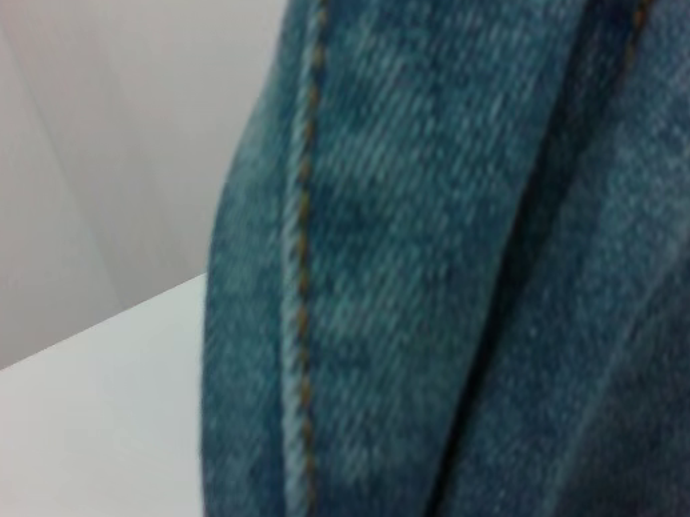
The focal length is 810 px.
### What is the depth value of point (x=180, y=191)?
about 84.9 centimeters

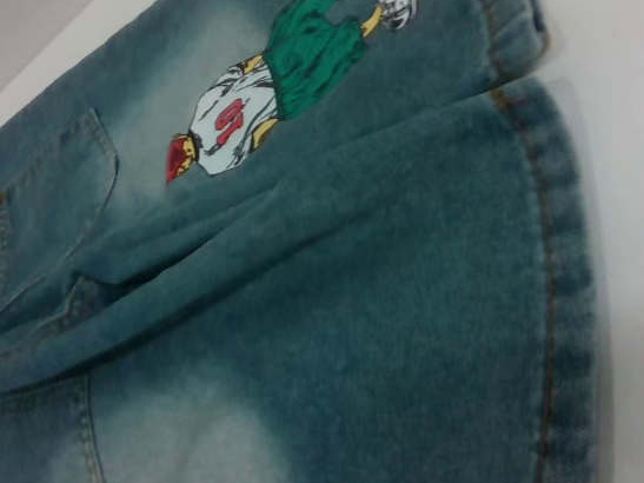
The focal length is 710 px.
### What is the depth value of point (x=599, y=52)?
about 23.2 centimeters

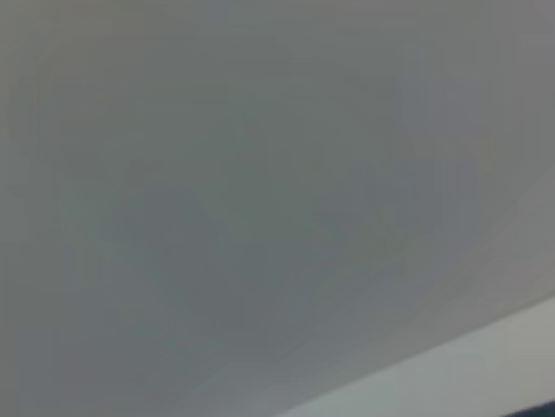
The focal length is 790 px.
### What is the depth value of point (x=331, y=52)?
about 42.4 centimeters

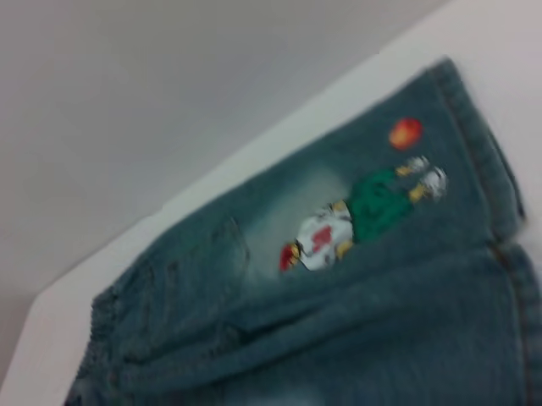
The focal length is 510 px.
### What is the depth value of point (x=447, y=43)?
about 44.5 centimeters

